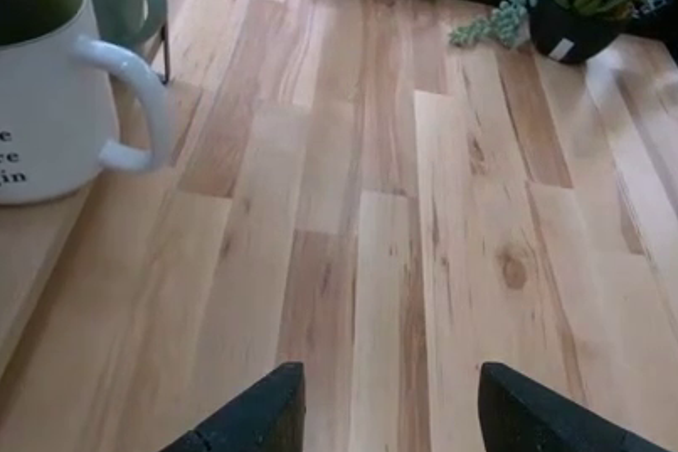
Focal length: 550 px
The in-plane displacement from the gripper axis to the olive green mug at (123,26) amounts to 6 inches to the left and 4 inches up.
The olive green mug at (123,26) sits 12 inches from the gripper's fingertips.
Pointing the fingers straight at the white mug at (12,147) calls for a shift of 7 inches to the left and 1 inch up.
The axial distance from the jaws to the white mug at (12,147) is 6 inches.
